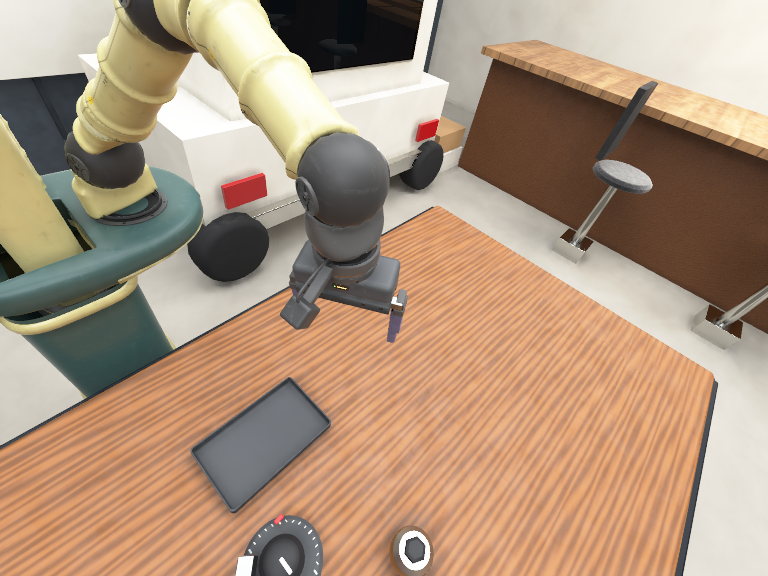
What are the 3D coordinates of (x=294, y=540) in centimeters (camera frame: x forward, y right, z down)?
(54.0, -14.0, 39.5)

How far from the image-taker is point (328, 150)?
0.846 feet

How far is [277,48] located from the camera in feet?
0.964

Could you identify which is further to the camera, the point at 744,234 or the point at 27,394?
the point at 744,234

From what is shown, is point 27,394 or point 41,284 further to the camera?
point 27,394

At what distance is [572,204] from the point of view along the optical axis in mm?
2818

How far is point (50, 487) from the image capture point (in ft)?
1.875

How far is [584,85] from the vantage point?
2296mm

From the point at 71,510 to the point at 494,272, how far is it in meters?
1.107

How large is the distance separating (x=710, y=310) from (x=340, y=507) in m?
2.753

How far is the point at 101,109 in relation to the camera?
0.500m

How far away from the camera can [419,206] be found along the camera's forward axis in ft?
9.127

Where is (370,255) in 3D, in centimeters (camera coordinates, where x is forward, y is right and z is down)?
(34.7, -1.4, -3.3)

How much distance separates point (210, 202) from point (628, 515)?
5.997 ft

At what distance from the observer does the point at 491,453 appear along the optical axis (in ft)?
2.361

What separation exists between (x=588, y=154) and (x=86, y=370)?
3072mm

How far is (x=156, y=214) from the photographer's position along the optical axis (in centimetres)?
70.6

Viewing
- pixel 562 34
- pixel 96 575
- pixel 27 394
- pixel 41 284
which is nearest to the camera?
pixel 96 575

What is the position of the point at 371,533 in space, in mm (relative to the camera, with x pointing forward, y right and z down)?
(595, -22, 423)

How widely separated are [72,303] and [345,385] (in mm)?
569

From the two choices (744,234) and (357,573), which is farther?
(744,234)

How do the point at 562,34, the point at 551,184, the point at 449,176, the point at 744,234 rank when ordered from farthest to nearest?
the point at 562,34
the point at 449,176
the point at 551,184
the point at 744,234

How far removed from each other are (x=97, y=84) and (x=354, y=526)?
0.783m
